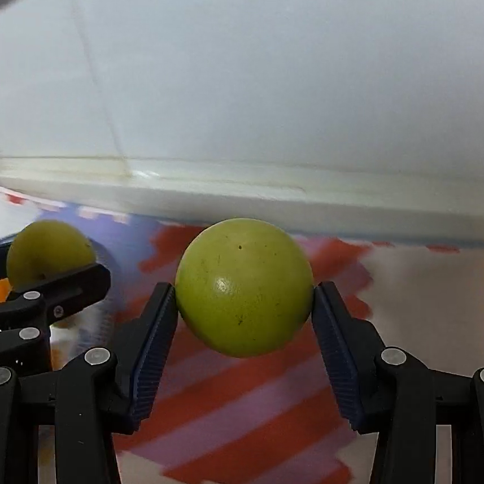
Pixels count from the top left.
the yellow fruit at (244, 277) grasp width: 4.6 cm
